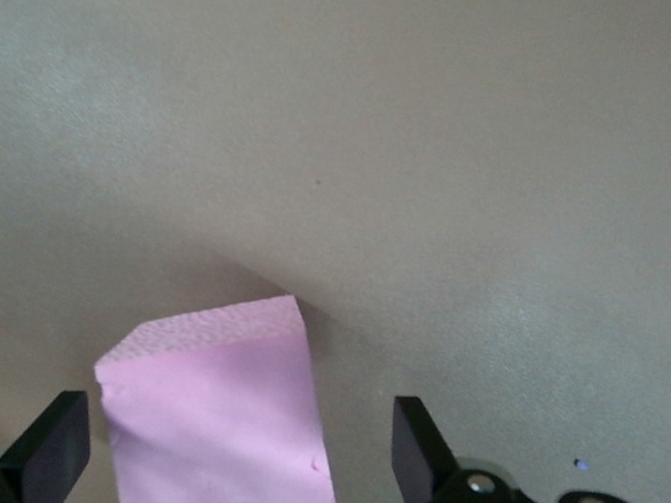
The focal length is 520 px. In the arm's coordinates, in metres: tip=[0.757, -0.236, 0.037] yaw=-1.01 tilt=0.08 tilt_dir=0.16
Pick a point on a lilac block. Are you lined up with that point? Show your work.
Lilac block: at (211, 407)
Where the gripper would land: (241, 422)
Error right in the picture ≈ -0.007 m
Error up in the picture ≈ 0.011 m
Picture right, in the arm's axes = (cos(yaw), sin(yaw)) = (cos(-1.01), sin(-1.01)) = (0.532, -0.847)
Picture up, in the arm's axes = (-sin(yaw), cos(yaw)) = (0.847, 0.532)
Move = error right × picture right + error up × picture up = -0.007 × (0.532, -0.847) + 0.011 × (0.847, 0.532) = (0.006, 0.012) m
Target = tip + move = (0.757, -0.236) + (0.006, 0.012) = (0.763, -0.224) m
Distance to move = √(0.006² + 0.012²) = 0.013 m
Lined up (within 0.02 m)? 0.013 < 0.02, so yes
